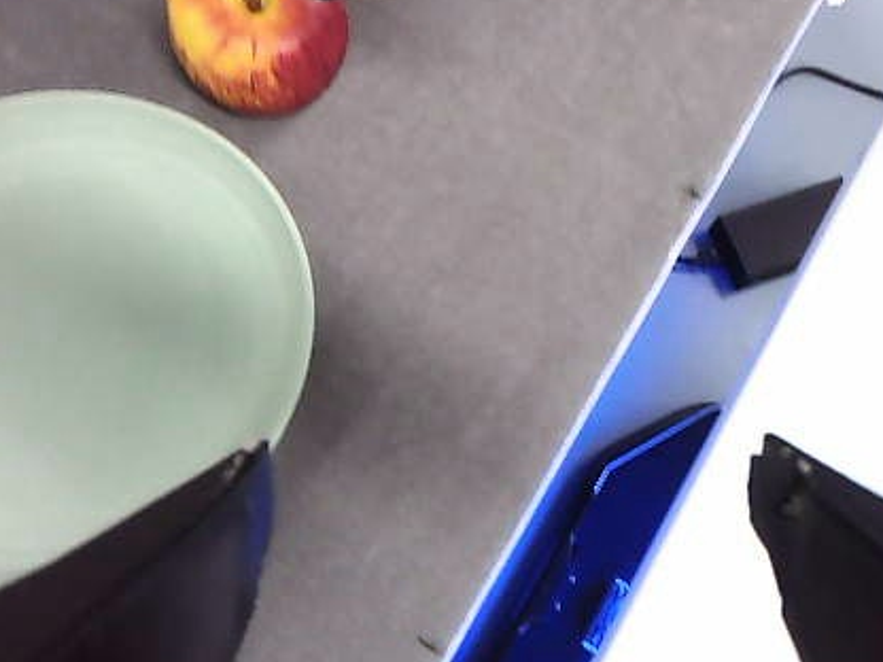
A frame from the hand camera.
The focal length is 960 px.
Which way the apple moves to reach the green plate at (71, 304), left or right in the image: left.
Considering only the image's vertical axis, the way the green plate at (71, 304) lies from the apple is down.
